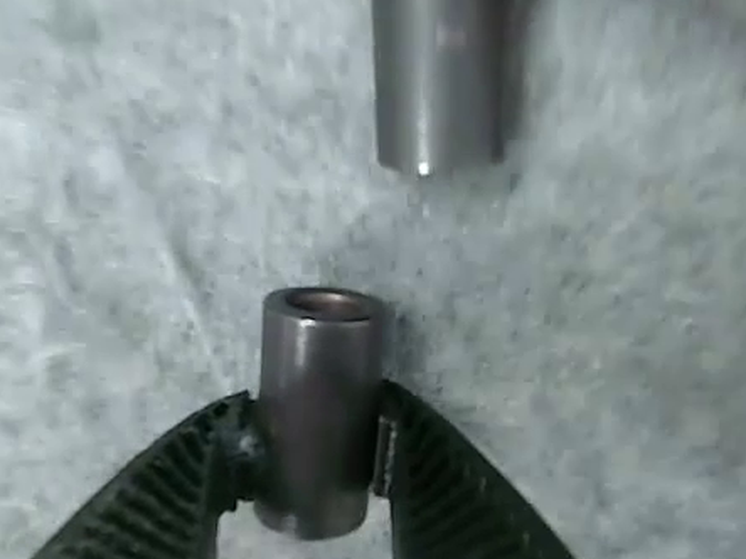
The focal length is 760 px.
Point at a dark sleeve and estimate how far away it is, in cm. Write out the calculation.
Location: (317, 408)
Edge pixels: (307, 539), (327, 289)
Apparent size = sqrt((327 - 307)^2 + (539 - 289)^2) = 251 px
Real size: about 4.0 cm
Distance from the camera = focal length * real size / apparent size = 760 * 4.0 / 251 = 12.1 cm
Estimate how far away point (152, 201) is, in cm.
12.3
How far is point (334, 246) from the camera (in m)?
0.124
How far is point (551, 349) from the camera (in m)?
0.129
